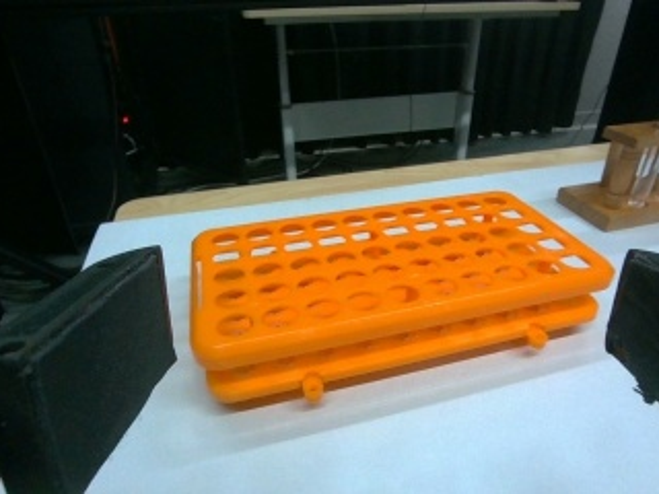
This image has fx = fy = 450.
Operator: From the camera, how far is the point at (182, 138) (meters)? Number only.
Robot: 1.89
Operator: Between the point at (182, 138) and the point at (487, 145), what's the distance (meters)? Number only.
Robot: 1.58
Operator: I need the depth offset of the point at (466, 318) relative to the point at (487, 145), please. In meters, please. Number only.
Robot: -2.19
